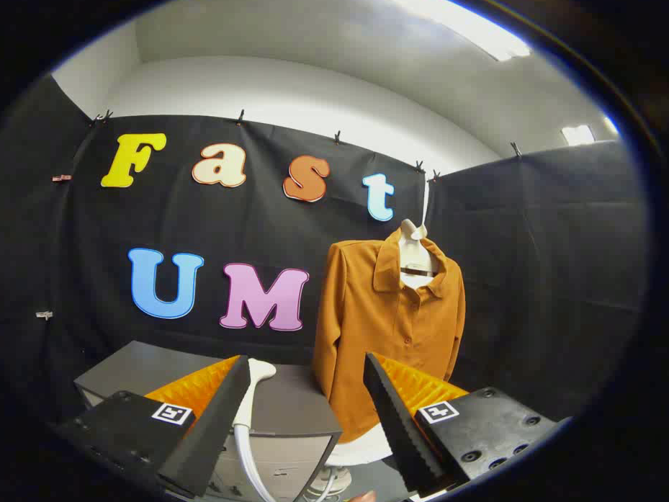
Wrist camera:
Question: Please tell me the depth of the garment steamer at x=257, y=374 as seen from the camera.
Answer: That's 48.2 cm.

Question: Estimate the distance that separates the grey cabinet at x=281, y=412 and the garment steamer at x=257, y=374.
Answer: Looks like 14.4 cm.

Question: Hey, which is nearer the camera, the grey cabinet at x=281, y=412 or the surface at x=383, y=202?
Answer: I'd say the grey cabinet at x=281, y=412.

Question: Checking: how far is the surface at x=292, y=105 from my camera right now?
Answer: The surface at x=292, y=105 sits about 105.4 cm away.

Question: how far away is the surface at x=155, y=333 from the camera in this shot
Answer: Close to 72.2 cm.

